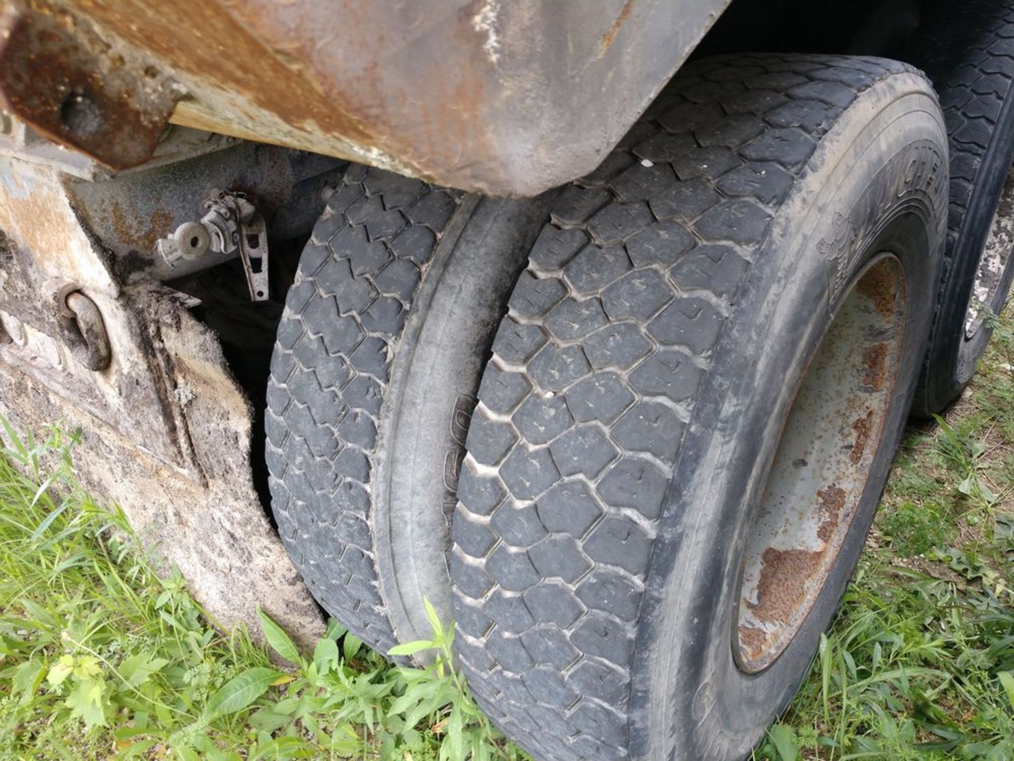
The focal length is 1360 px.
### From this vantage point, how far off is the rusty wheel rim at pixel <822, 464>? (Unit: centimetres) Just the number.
177

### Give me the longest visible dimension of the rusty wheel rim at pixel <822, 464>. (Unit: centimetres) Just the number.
56

